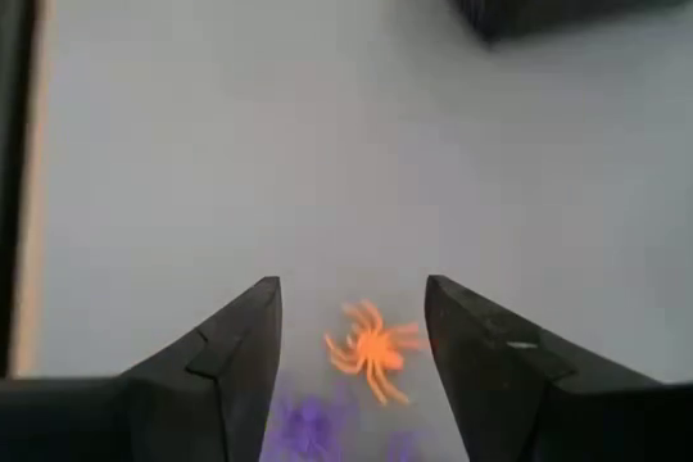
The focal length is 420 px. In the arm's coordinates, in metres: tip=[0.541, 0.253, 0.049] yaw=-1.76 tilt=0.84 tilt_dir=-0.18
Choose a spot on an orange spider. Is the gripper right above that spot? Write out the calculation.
Orange spider: at (374, 347)
Where the gripper would land: (346, 338)
Error right in the picture ≈ 0.010 m
Error up in the picture ≈ -0.003 m
Picture right, in the arm's axes = (cos(yaw), sin(yaw)) = (cos(-1.76), sin(-1.76)) = (-0.188, -0.982)
Picture up, in the arm's axes = (-sin(yaw), cos(yaw)) = (0.982, -0.188)
Move = error right × picture right + error up × picture up = 0.010 × (-0.188, -0.982) + (-0.003) × (0.982, -0.188) = (-0.005, -0.009) m
Target = tip + move = (0.541, 0.253) + (-0.005, -0.009) = (0.536, 0.244) m
Length of the move = √((-0.005)² + (-0.009)²) = 0.010 m
Lined up (within 0.02 m)? 0.010 < 0.02, so yes
